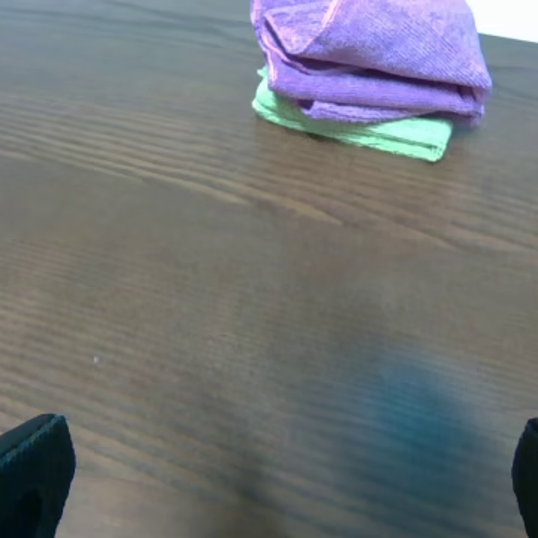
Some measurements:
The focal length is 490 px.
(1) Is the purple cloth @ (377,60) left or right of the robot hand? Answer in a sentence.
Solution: Pretty sure it's right.
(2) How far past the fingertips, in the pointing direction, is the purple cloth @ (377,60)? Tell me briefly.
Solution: Approximately 26.0cm.
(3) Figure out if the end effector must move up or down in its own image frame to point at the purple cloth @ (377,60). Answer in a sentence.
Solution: Nudge it up.
